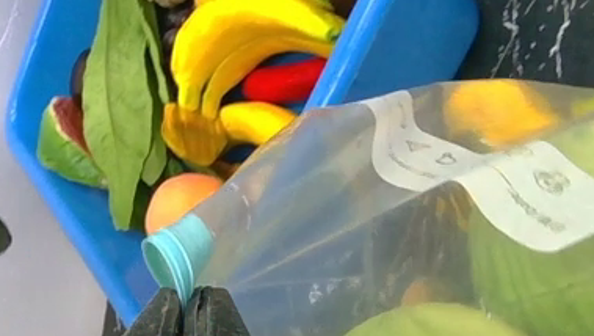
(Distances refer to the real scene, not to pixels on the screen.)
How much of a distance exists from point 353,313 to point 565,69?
27.4cm

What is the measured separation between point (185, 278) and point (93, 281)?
2.022 feet

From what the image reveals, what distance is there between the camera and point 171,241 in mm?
154

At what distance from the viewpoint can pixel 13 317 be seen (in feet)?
2.165

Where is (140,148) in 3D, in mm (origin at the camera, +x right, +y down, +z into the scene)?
(-122, -15, 520)

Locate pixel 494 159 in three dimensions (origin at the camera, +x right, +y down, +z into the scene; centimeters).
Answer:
(5.7, -0.2, 20.9)

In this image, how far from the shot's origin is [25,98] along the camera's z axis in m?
0.630

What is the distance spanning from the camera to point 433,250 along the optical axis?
0.634 feet

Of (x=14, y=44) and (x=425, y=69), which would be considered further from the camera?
(x=14, y=44)

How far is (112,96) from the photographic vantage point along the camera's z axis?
0.539 m

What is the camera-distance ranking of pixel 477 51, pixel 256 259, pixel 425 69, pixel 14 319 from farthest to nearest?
pixel 14 319
pixel 477 51
pixel 425 69
pixel 256 259

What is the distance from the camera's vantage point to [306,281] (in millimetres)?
176

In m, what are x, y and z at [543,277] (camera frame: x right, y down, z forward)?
(0.068, 0.031, 0.196)

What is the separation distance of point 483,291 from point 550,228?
27 millimetres

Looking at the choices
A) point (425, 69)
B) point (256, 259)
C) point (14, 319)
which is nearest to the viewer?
point (256, 259)

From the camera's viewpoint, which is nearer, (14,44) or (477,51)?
(477,51)

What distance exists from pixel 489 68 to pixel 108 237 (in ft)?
0.971

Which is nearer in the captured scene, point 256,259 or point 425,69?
point 256,259

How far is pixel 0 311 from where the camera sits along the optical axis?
651 mm

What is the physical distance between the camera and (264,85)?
0.532 metres

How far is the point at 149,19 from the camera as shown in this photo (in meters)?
0.575

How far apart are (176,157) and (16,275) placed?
26.1 cm

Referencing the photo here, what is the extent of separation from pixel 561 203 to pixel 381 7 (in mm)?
164
